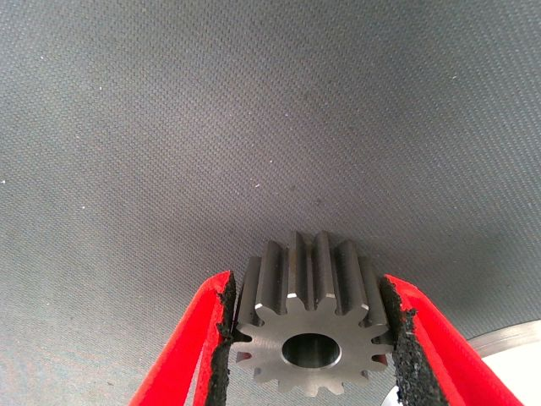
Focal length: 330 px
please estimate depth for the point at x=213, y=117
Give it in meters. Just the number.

0.077

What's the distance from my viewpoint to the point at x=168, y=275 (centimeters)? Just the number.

10.5

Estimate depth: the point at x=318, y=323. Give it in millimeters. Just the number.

78

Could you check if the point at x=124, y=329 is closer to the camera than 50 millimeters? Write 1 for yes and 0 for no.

0

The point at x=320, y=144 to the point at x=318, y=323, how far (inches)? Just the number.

1.7

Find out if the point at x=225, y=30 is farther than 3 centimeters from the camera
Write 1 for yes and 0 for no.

1

